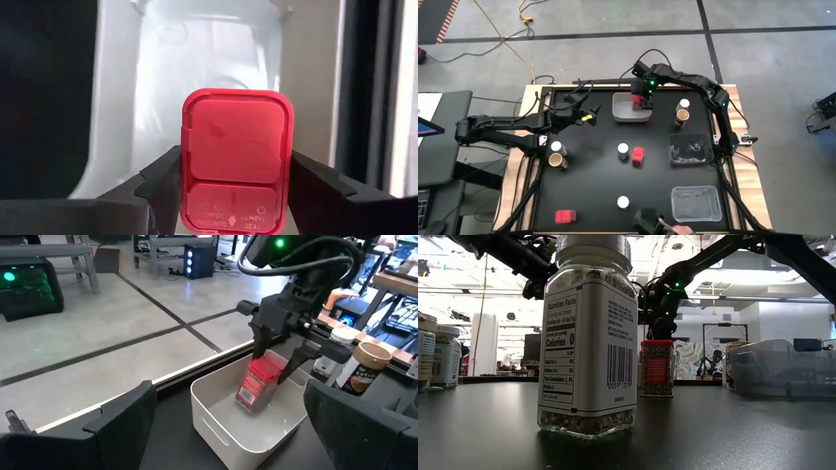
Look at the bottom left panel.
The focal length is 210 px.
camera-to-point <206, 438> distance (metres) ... 0.3
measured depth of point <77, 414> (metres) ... 0.3
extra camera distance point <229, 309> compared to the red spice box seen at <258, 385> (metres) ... 2.6
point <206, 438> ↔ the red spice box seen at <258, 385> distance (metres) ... 0.1
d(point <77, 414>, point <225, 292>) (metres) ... 3.3
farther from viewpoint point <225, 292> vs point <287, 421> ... point <225, 292>
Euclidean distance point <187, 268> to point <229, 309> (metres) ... 1.3
